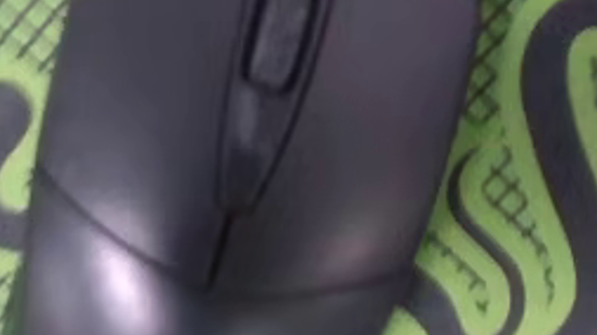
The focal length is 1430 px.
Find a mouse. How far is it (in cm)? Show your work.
Position in the image: (272, 24)
Endpoints: (39, 145), (422, 235)
Apparent size = sqrt((422 - 39)^2 + (235 - 145)^2) = 393 px
Physical size ≈ 5.6 cm
Distance from the camera = focal length * physical size / apparent size = 1430 * 5.6 / 393 = 20.4 cm
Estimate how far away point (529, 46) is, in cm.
22.2
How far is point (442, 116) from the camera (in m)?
0.204
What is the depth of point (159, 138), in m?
0.196
